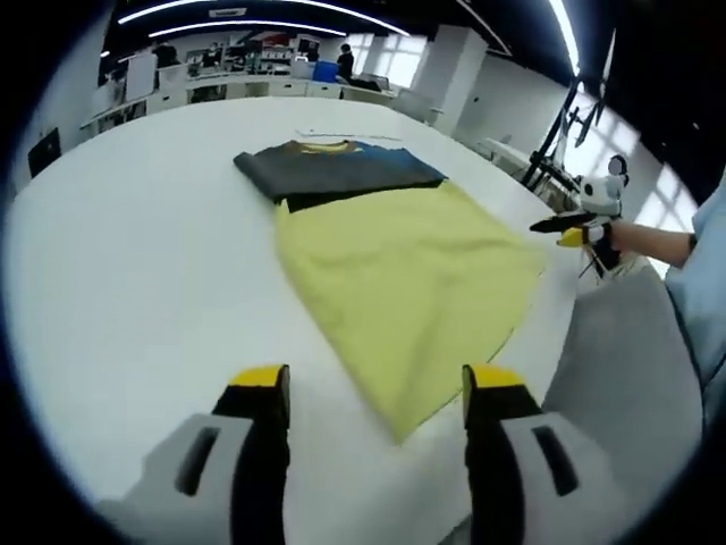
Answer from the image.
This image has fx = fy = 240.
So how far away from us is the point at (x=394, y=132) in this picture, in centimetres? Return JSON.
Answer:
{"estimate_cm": 64.6}
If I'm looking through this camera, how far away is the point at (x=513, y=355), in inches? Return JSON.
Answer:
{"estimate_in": 7.4}
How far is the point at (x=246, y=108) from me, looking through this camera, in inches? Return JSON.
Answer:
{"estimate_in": 21.7}
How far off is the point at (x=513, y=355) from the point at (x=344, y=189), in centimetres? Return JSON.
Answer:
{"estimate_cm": 26.3}
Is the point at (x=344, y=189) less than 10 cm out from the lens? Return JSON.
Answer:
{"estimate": false}
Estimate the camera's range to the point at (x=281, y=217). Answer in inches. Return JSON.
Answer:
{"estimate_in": 8.7}
